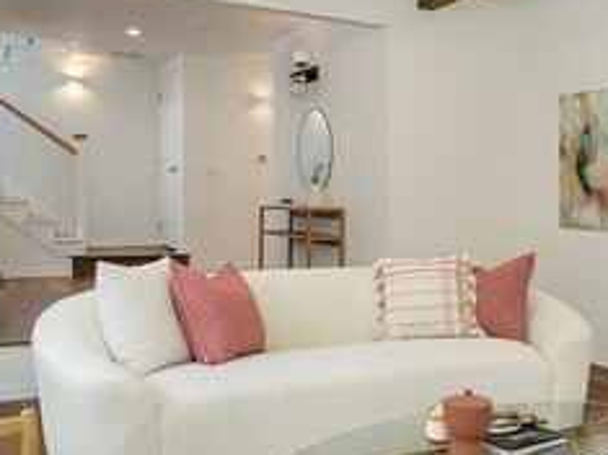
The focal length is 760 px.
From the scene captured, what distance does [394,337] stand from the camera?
3.51 metres

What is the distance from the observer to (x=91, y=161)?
391 inches

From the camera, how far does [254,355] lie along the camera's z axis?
126 inches

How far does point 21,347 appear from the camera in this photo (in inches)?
182

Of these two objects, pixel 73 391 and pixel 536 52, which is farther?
pixel 536 52

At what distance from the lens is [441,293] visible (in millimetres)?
3528

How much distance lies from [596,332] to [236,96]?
18.1 feet

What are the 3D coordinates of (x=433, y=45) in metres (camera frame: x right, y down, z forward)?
(1.00, -1.38, 5.59)

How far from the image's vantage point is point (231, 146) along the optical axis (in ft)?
30.5

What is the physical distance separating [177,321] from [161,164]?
282 inches

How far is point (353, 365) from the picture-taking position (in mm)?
3028

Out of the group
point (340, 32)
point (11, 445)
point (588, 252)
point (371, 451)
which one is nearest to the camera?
point (371, 451)

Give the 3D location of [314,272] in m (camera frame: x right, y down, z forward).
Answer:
(0.07, 0.21, 3.75)

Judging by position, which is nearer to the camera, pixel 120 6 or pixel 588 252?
pixel 588 252

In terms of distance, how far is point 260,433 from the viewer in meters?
2.80

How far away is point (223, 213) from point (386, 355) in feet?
20.7

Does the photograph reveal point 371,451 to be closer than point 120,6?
Yes

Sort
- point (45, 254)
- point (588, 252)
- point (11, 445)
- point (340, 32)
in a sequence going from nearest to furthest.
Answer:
point (11, 445)
point (588, 252)
point (340, 32)
point (45, 254)

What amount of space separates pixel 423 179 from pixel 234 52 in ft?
13.4

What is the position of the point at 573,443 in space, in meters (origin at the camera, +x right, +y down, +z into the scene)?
(0.81, 0.65, 2.21)

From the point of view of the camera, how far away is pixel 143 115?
10146mm

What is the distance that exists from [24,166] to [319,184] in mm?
3847

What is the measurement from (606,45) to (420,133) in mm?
1471
